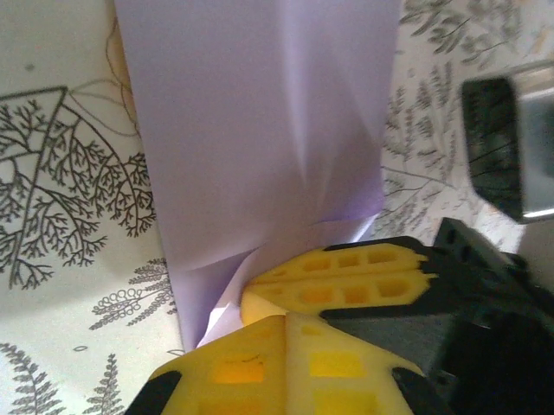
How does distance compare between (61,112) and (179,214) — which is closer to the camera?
(61,112)

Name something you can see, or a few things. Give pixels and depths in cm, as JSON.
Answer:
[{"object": "lavender sheet", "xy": [260, 130], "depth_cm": 10.3}]

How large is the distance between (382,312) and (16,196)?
9.3 centimetres

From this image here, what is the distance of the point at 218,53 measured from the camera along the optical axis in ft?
0.284

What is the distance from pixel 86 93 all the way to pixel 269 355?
2.69 inches

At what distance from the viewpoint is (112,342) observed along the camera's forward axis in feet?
0.329

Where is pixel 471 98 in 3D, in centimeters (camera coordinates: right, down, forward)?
(6.6, -3.8, 11.6)

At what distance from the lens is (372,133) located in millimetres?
137

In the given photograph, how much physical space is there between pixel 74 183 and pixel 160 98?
29 mm

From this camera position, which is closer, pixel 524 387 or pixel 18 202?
pixel 18 202

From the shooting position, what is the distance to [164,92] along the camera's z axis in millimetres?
82

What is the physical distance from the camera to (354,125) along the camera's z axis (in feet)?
0.421

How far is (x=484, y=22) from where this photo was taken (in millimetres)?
155

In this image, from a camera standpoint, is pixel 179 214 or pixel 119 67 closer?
pixel 119 67

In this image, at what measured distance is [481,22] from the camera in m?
0.154

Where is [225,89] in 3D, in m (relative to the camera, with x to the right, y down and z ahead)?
(-0.015, -0.032, 0.092)

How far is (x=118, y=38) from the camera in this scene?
0.238 feet
